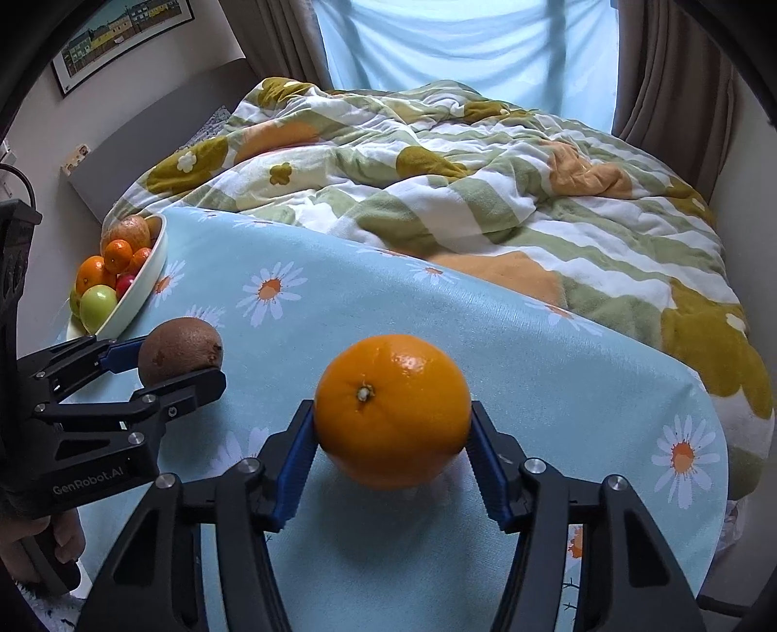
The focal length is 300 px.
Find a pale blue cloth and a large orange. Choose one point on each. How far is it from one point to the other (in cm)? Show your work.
Pale blue cloth: at (589, 400), depth ≈ 12.7 cm
Large orange: at (392, 404), depth ≈ 8.7 cm
Gap across the image ≈ 10.4 cm
Depth gap = 12.7 − 8.7 = 4.0 cm
Distance = √(gap across the image² + depth gap²) = √(10.4² + 4.0²) = 11.1 cm
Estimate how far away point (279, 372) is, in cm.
16.6
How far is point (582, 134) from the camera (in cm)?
60.3
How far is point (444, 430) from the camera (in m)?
0.088
